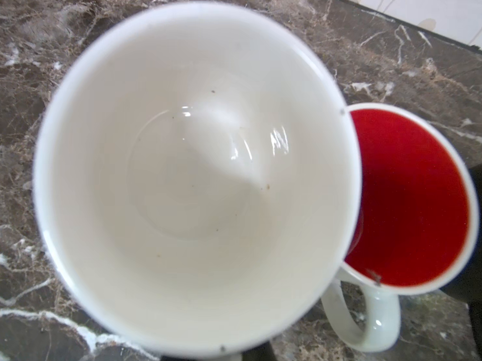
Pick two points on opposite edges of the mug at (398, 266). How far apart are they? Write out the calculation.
True size ~ 10.6 cm
Edges: (387, 348), (420, 118)
Apparent size = sqrt((420 - 387)**2 + (348 - 118)**2) = 232 px
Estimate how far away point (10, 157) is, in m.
0.183
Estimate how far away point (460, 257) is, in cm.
9.4
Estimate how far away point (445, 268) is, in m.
0.094
